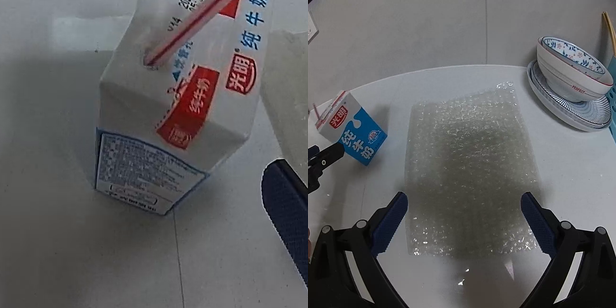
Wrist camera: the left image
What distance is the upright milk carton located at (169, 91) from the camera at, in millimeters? approximately 88 millimeters
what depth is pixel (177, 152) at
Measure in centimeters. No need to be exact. approximately 11 centimeters
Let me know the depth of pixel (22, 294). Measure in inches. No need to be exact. approximately 6 inches
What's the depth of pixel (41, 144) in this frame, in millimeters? approximately 186 millimeters
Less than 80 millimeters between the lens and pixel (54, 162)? no
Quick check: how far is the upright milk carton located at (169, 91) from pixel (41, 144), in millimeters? approximately 118 millimeters
